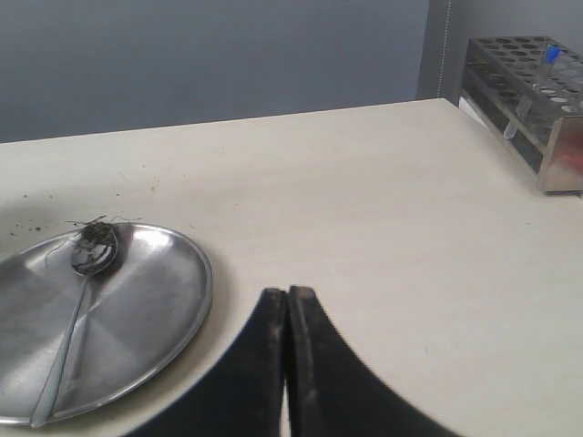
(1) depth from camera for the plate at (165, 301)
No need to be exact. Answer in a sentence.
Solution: It's roughly 37cm from the lens.
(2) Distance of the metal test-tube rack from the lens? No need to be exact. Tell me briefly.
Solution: Looks like 52cm.
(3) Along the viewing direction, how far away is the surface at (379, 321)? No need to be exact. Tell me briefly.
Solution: 35cm, roughly.
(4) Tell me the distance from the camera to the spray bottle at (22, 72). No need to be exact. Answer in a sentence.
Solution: The camera can't see the spray bottle from here.
